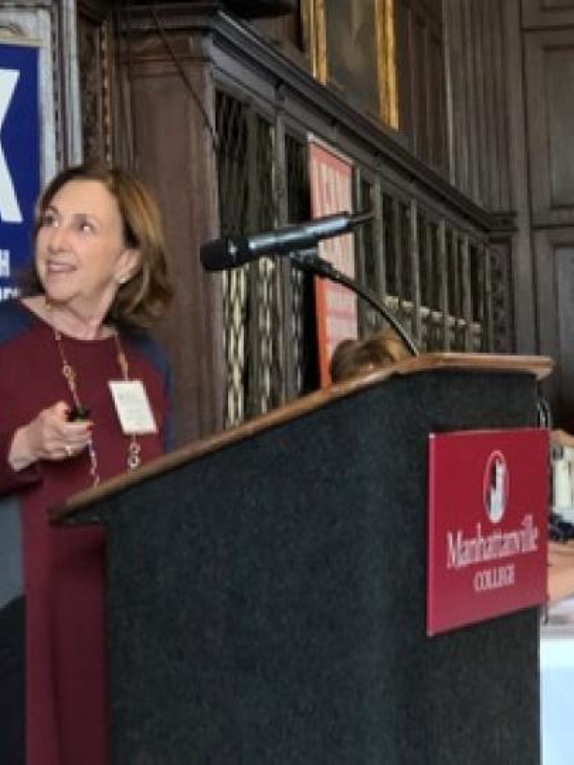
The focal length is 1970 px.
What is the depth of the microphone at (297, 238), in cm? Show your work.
Opposite edges: (199, 256), (373, 218)
True size across the line of sight ≈ 22.7 cm
Apparent size = √((373 − 199)² + (256 − 218)²) = 178 px
Distance from the camera = focal length × true size / apparent size = 1970 × 22.7 / 178 = 251.2 cm
